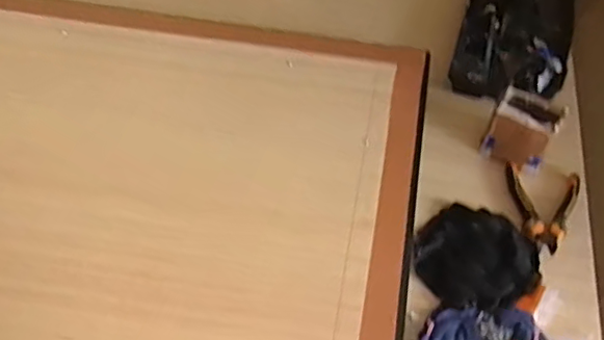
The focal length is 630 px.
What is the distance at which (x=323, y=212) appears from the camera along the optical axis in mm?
792

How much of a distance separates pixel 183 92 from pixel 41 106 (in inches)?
7.44

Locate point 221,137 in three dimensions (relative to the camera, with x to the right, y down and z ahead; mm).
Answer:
(-109, -43, 888)

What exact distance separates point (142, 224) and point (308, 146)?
0.239 m

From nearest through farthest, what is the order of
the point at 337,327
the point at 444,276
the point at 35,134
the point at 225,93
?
the point at 337,327 → the point at 444,276 → the point at 35,134 → the point at 225,93

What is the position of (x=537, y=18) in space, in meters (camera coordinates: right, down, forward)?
(0.398, -0.254, 1.062)

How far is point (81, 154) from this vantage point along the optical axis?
0.847m

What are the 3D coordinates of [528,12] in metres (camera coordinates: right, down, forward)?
(0.383, -0.263, 1.065)

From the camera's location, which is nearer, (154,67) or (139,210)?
(139,210)

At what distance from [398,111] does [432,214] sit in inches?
6.01

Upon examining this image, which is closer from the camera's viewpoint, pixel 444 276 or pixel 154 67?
pixel 444 276

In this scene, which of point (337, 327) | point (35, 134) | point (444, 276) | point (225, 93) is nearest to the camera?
point (337, 327)

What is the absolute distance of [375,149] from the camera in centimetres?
83.7

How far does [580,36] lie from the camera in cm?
191.0

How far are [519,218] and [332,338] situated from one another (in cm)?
31.5

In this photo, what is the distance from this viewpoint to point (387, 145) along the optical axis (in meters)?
0.839

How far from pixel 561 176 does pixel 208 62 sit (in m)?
0.538

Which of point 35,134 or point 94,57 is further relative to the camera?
point 94,57

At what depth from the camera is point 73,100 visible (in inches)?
35.33

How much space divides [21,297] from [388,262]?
413 mm

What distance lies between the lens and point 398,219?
77.1cm

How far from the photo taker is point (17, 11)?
38.73 inches

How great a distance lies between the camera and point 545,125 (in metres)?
0.825
